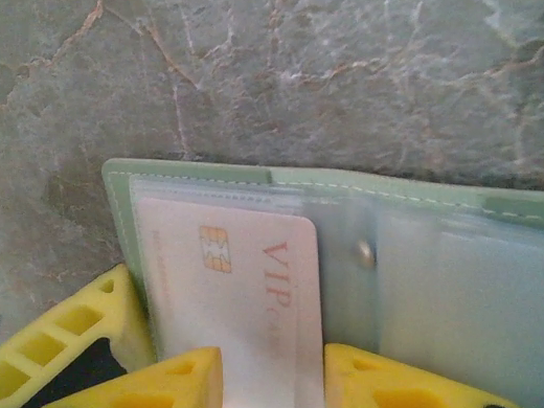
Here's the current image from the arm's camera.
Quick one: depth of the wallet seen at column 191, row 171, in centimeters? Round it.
11 centimeters
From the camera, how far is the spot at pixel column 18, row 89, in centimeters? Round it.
16 centimeters
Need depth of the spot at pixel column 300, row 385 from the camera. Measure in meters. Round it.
0.10 meters
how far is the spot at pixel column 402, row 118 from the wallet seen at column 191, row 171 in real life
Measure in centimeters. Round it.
6 centimeters
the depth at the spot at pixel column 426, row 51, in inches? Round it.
3 inches
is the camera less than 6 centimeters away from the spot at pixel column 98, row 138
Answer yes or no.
No
